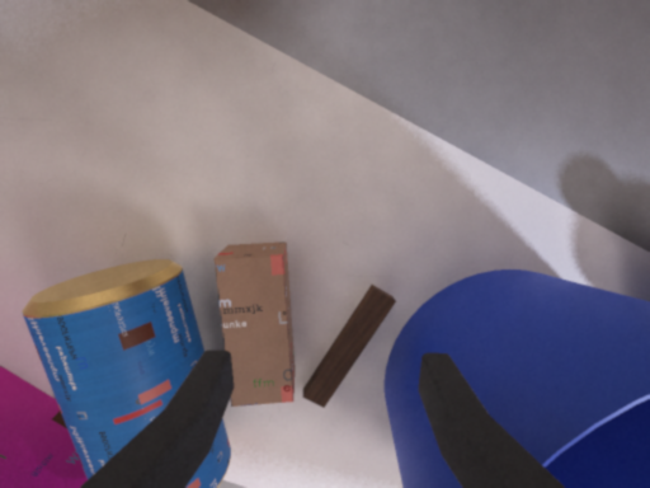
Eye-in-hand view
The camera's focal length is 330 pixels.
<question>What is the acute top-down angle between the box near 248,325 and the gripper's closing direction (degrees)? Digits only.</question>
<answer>87</answer>
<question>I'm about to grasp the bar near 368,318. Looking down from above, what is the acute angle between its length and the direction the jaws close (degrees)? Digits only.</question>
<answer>59</answer>
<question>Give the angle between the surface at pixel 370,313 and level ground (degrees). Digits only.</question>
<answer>1</answer>
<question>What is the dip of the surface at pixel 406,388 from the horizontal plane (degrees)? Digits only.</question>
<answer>84</answer>
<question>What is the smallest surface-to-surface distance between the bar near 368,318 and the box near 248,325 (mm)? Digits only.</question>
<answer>12</answer>
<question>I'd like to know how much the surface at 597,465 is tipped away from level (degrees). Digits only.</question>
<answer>84</answer>
